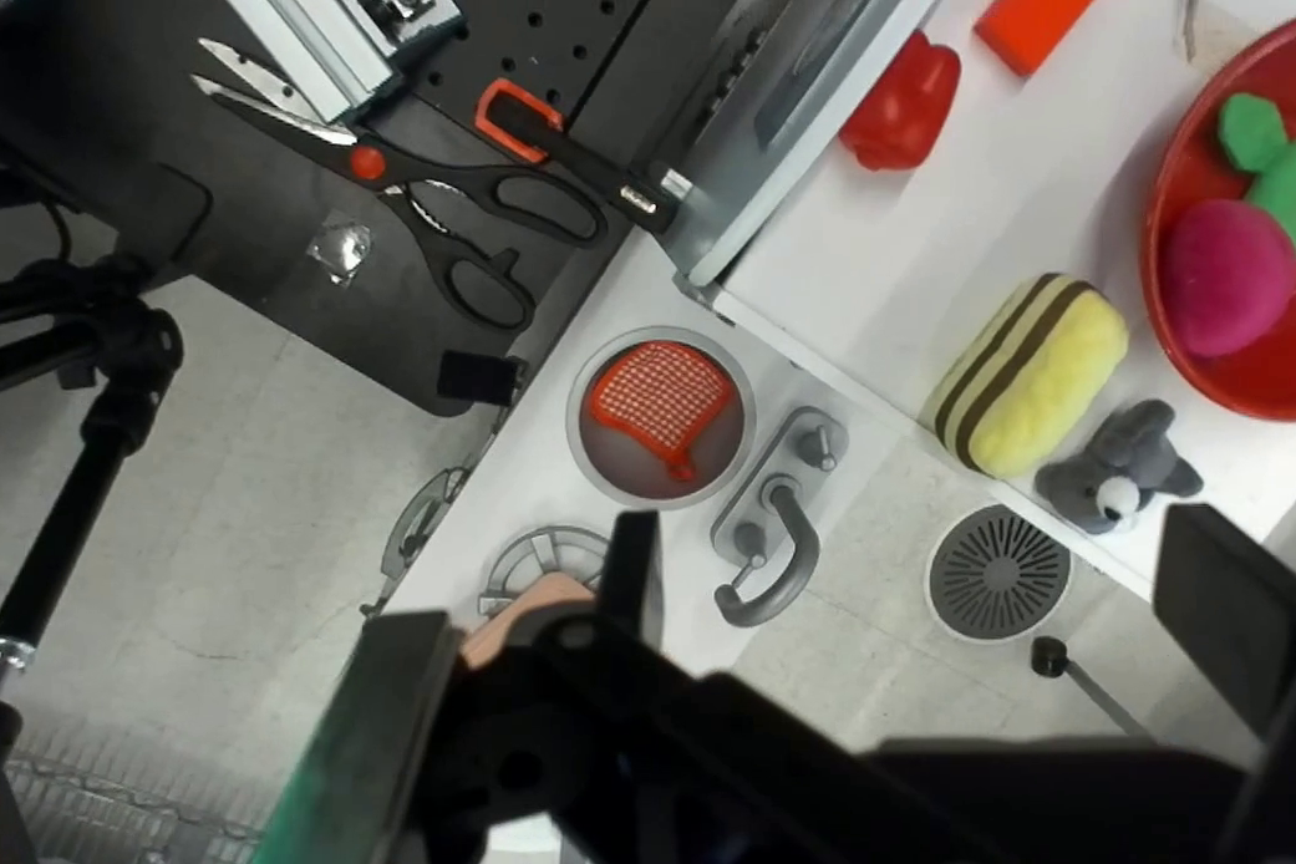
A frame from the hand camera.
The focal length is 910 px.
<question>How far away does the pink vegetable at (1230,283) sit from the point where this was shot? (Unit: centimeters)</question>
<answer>around 36.8 cm</answer>
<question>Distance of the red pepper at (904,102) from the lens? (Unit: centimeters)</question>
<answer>around 33.9 cm</answer>
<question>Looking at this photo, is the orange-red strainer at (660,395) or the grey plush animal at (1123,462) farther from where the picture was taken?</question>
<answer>the orange-red strainer</answer>
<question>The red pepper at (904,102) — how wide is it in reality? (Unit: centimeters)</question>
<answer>around 3.2 cm</answer>
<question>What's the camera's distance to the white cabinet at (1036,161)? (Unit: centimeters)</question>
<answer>around 39.0 cm</answer>
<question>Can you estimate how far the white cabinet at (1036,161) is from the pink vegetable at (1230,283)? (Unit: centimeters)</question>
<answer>around 9.3 cm</answer>
